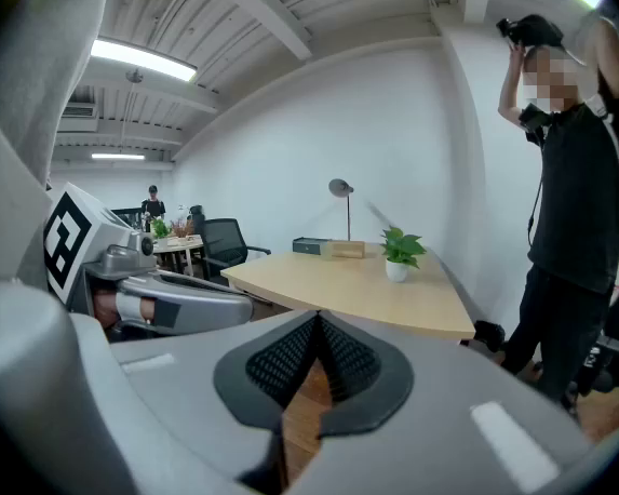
The spot at column 265, row 162 is farther from the camera than the spot at column 426, row 235 by 64 cm.
The spot at column 332, row 185 is farther from the camera than the spot at column 267, row 325 by 90 cm.
The spot at column 225, row 185 is farther from the camera than the spot at column 306, row 286 by 157 cm.
